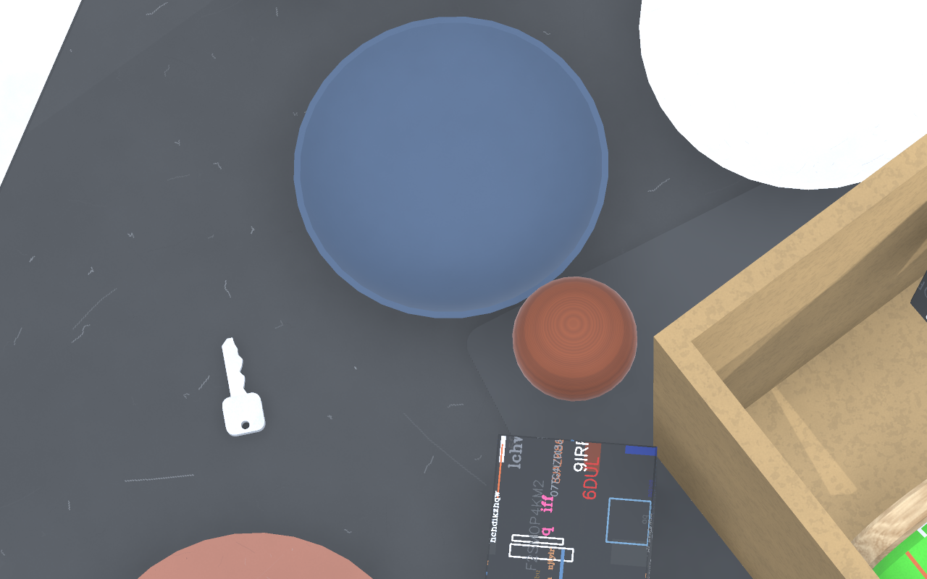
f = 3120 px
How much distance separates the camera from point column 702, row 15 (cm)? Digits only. 147
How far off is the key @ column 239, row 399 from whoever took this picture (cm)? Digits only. 144
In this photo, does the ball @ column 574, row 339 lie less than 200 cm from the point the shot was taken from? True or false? true
